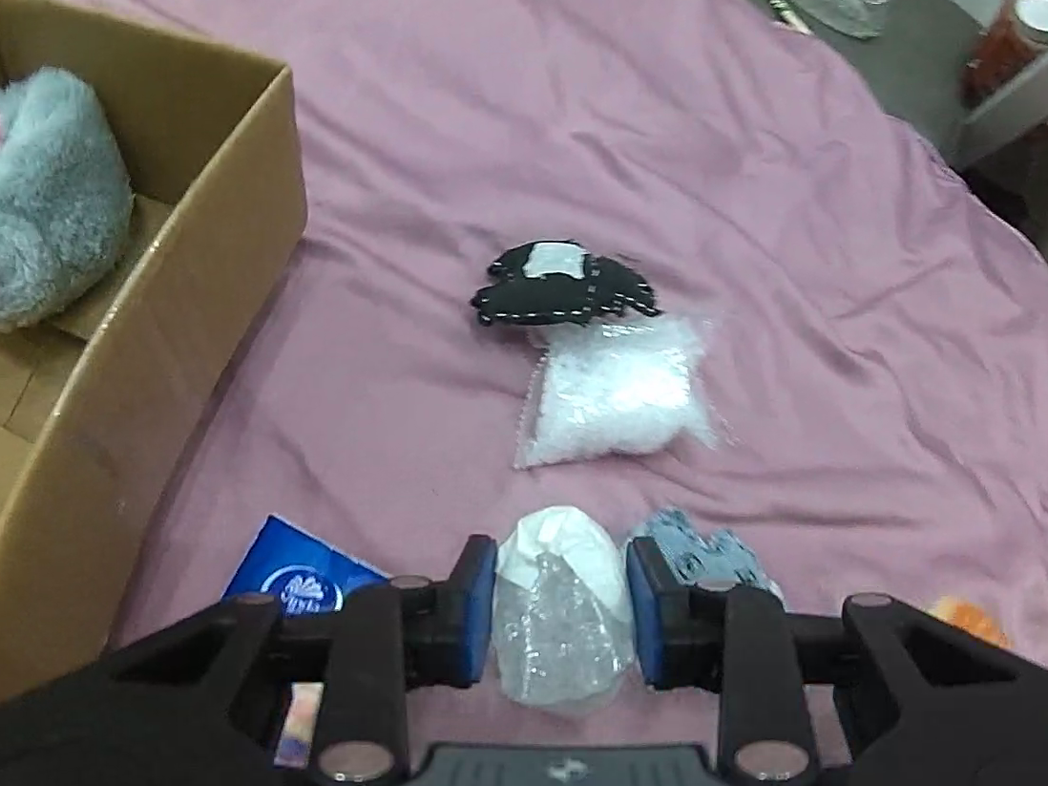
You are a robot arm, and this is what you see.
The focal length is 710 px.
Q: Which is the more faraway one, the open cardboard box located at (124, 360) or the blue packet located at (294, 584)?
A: blue packet
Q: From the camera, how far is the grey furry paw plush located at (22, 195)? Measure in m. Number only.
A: 0.175
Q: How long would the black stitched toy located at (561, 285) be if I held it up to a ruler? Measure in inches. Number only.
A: 2.5
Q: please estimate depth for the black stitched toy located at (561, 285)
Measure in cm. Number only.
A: 26.6
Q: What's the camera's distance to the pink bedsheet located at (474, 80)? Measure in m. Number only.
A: 0.341
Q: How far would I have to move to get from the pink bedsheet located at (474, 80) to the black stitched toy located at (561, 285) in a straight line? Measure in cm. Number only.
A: 14.7
